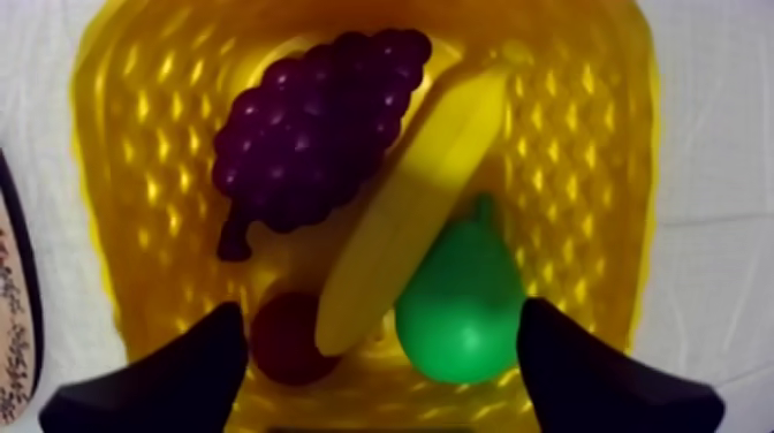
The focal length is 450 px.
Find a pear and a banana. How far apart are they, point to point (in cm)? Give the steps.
Pear: at (461, 312), depth ≈ 18.7 cm
Banana: at (403, 219), depth ≈ 18.7 cm
Difference across the image ≈ 4.7 cm
Depth difference = 18.7 - 18.7 = 0.0 cm
Total distance = √(difference across the image² + depth difference²) = √(4.7² + 0.0²) = 4.7 cm
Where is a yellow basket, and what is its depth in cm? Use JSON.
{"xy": [114, 173], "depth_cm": 11.4}
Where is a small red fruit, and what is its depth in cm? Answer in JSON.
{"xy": [289, 341], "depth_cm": 19.9}
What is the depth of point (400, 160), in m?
0.189
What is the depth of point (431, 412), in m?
0.211
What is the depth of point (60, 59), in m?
0.181
